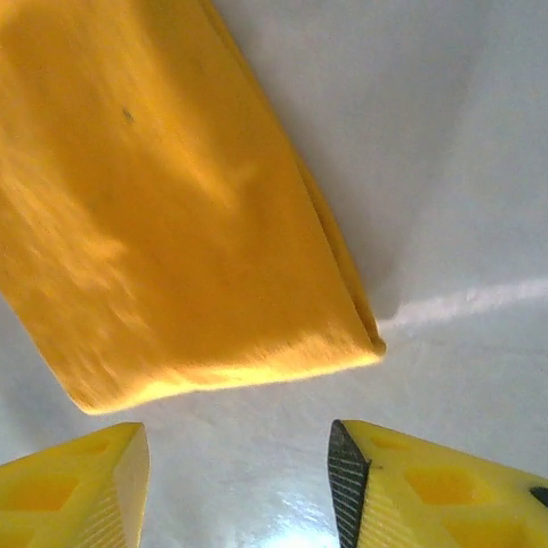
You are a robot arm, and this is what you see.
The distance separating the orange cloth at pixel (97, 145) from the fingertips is 0.12 m.
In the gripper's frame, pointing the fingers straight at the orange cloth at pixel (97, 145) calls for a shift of 0.05 m left and 0.04 m up.
